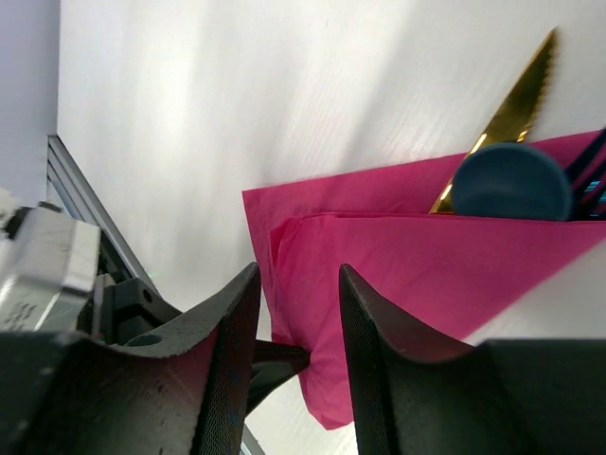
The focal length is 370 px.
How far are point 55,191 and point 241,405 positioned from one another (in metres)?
0.63

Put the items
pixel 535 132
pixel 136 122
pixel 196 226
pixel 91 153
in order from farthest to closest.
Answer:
pixel 91 153 → pixel 136 122 → pixel 196 226 → pixel 535 132

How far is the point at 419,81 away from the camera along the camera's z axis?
0.17 m

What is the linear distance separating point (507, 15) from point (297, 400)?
25.6 centimetres

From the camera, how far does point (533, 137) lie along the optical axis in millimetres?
144

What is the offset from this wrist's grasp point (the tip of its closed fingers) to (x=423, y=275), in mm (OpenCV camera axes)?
(61, 5, 31)

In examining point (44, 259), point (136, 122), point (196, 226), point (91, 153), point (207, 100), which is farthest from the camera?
point (91, 153)

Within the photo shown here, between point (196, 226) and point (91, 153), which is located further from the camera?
point (91, 153)

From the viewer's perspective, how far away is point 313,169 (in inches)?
8.76

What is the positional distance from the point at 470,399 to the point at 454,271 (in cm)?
13.9

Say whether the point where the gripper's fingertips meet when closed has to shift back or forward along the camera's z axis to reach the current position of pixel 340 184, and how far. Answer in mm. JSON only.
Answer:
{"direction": "forward", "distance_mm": 61}

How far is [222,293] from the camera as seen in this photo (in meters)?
0.11

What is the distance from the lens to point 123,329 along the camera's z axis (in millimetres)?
164

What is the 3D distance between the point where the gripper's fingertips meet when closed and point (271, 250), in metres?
0.10

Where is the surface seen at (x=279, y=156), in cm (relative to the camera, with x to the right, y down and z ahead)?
(-1.6, -4.5, 24.1)

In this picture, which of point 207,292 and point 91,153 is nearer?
point 207,292

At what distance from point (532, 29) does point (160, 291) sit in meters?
0.38

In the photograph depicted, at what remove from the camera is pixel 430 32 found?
0.16m

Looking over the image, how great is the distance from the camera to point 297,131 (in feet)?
0.74

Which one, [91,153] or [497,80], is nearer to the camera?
[497,80]

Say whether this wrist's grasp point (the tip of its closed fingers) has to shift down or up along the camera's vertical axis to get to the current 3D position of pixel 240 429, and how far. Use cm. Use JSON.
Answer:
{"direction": "down", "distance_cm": 3.9}

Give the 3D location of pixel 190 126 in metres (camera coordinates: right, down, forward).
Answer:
(-0.094, -0.083, 0.305)

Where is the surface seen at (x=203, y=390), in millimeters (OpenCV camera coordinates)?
(-18, 30, 67)

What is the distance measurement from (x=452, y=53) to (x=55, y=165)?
2.030 feet

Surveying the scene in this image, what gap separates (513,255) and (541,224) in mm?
17

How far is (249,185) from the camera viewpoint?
265 millimetres

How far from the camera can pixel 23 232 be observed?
12.6cm
